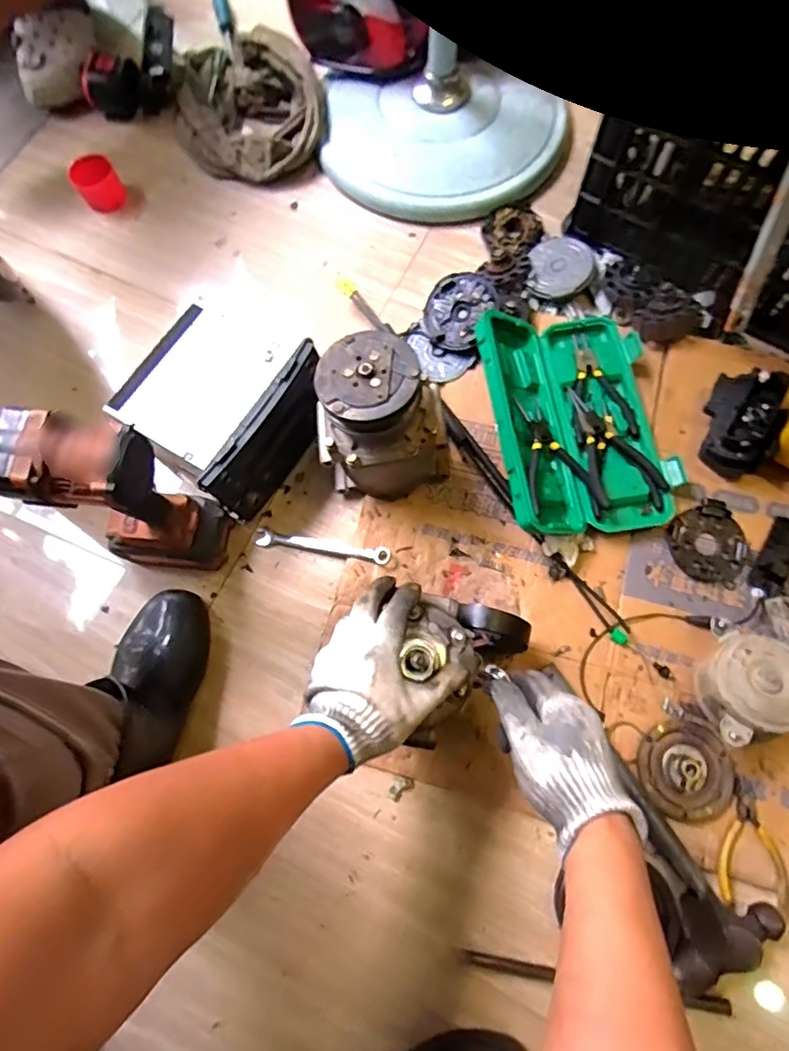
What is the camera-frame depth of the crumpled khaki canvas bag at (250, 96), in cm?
90.5
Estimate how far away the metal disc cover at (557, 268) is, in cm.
78.1
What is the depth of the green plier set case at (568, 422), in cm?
69.1
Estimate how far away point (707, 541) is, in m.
0.671
